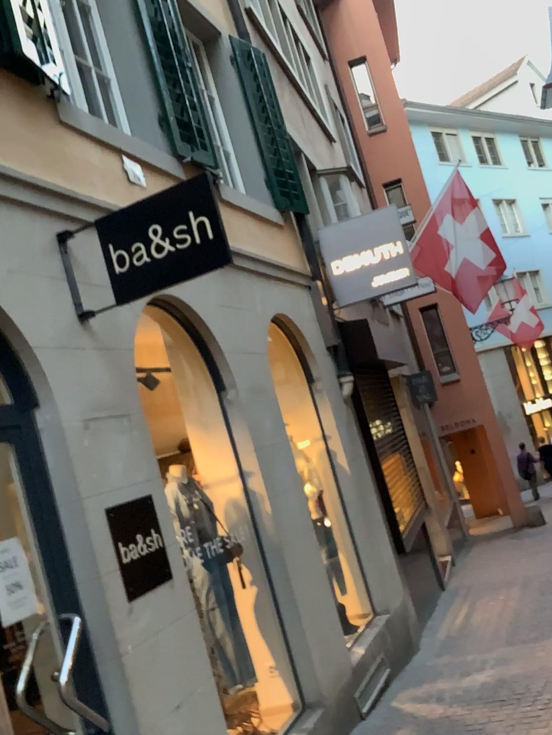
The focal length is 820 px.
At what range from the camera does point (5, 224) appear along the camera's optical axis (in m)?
3.37

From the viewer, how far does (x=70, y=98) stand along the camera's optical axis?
4.28m

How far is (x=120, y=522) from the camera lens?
11.6 ft

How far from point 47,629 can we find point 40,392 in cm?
95

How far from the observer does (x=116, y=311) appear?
400cm

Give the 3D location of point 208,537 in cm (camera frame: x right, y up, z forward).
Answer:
(-40, -101, 485)

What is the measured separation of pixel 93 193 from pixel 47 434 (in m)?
1.46

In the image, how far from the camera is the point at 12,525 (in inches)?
132

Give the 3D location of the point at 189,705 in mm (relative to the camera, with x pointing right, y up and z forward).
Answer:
(-385, -1501, 3636)

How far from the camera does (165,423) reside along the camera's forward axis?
4508mm

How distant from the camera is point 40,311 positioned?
342 cm

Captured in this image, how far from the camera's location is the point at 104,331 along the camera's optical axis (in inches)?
152

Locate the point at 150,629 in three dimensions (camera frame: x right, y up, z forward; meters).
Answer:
(-0.54, -1.12, 3.51)

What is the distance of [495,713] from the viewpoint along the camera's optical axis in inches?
182
